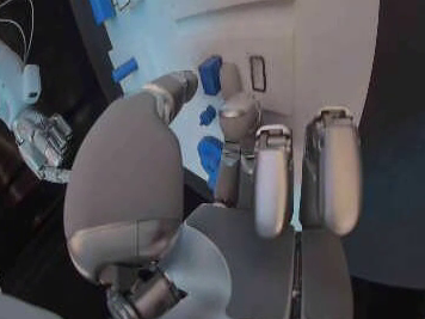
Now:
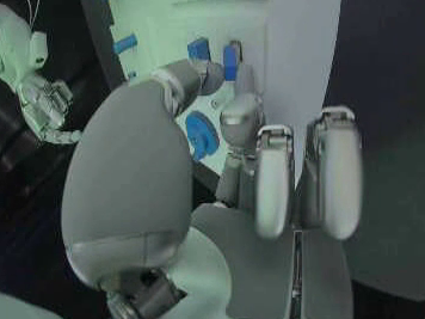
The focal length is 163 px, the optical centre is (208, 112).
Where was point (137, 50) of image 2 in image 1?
[139, 75]
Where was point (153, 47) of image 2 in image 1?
[156, 71]
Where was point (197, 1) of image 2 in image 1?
[205, 14]
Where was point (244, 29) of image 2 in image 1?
[267, 41]
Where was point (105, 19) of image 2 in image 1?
[103, 46]
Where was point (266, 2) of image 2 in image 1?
[293, 6]
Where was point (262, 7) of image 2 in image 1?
[287, 13]
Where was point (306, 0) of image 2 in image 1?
[340, 1]
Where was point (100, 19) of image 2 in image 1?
[98, 47]
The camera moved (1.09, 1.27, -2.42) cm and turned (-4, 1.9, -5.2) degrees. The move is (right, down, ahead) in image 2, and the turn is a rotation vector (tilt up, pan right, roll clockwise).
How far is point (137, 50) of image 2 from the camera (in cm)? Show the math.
Same point in image 1: (139, 75)
Lens distortion: too large to triangulate
Estimated depth ≈ 25.6 cm
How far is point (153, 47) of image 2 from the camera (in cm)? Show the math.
Same point in image 1: (156, 71)
Lens distortion: too large to triangulate
Estimated depth ≈ 22.5 cm
